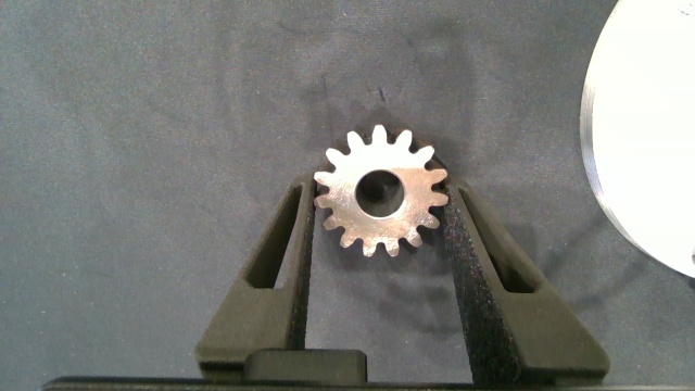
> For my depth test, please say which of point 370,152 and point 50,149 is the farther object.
Comparing point 50,149 and point 370,152, the more distant object is point 50,149.
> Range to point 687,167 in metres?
Measured from the camera, point 687,167 is 0.118 metres away.
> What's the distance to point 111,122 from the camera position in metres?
In this image, the depth of point 111,122 is roughly 0.133 metres.
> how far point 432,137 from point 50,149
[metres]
Point 432,137 and point 50,149 sit about 0.148 metres from each other.
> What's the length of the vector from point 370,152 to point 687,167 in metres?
The 3D distance between point 370,152 and point 687,167 comes to 0.108 metres.
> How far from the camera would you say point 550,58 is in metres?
Along the camera's viewing axis, point 550,58 is 0.119 metres out.
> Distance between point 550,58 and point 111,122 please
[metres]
The Euclidean distance from point 550,58 to point 111,122 measures 0.160 metres.
